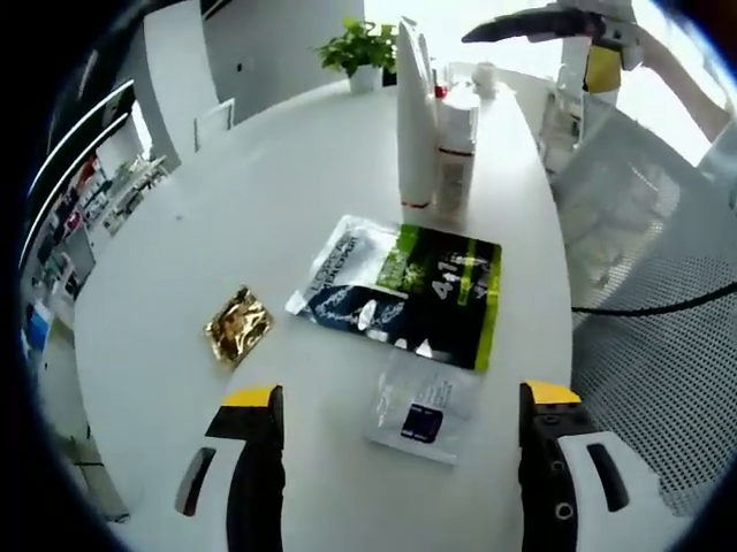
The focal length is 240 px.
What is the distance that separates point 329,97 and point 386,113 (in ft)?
1.660

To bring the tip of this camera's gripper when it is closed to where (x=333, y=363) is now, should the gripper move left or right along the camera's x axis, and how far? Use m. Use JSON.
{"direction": "left", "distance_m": 0.038}

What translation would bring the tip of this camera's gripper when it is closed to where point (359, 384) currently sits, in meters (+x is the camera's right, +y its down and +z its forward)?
(-0.019, 0.016, 0.026)

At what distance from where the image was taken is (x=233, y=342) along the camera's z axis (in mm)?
171

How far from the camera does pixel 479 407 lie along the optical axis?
13.4 centimetres

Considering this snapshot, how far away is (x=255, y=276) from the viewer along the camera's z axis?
0.212 meters

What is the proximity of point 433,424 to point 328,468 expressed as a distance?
0.239 ft

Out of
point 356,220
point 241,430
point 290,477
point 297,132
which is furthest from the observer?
point 297,132

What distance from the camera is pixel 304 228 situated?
245 millimetres

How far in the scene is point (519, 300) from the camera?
0.177 m

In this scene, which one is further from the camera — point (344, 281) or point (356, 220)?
point (356, 220)

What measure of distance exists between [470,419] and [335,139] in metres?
0.479

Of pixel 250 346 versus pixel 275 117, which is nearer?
pixel 250 346

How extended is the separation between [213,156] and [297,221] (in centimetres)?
58.7

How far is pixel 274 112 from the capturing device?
758mm

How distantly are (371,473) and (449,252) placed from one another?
0.179 metres

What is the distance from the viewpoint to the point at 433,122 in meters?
0.144

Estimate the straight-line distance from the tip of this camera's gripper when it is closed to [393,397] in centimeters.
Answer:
2.9

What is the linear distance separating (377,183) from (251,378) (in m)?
0.254

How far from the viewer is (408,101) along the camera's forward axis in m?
0.126

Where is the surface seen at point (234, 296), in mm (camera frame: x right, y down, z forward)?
(-153, 12, 200)

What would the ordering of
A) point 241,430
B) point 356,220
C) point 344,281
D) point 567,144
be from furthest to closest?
point 567,144
point 356,220
point 344,281
point 241,430

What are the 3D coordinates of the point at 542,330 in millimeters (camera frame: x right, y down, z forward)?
(116, 37, 160)

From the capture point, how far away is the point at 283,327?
178 mm

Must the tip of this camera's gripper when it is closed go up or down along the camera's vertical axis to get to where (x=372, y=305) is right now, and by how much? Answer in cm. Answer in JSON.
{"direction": "up", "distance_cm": 3.4}

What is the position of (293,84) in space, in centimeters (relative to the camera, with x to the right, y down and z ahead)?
(-102.7, -205.4, 173.2)
